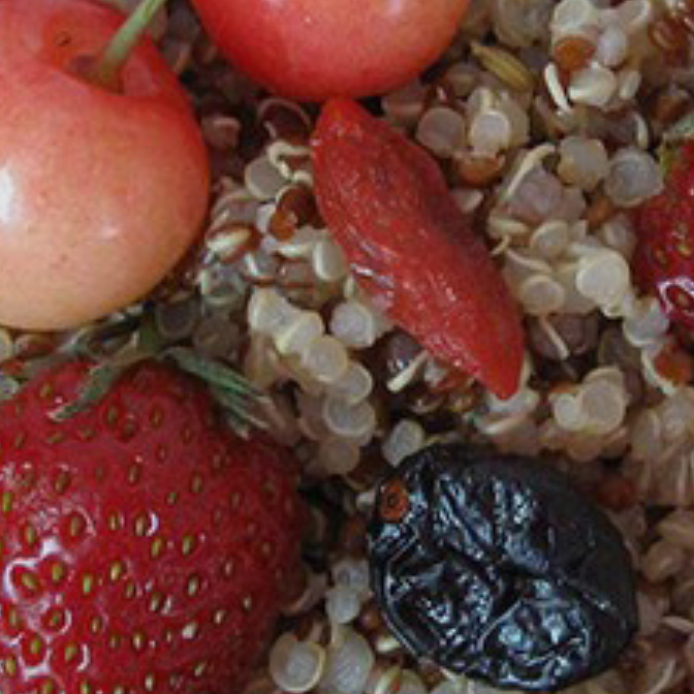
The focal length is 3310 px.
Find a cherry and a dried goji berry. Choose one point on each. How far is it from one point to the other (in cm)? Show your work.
Cherry: at (116, 122), depth ≈ 22.5 cm
Dried goji berry: at (416, 246), depth ≈ 22.6 cm
Offset in the image plane ≈ 2.2 cm
Depth offset = 22.6 − 22.5 = 0.1 cm
Total distance = √(offset in the image plane² + depth offset²) = √(2.2² + 0.1²) = 2.2 cm
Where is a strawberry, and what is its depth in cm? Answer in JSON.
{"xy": [116, 584], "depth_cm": 22.7}
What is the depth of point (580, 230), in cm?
23.3
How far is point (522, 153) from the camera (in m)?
0.235
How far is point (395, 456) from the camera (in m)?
0.235
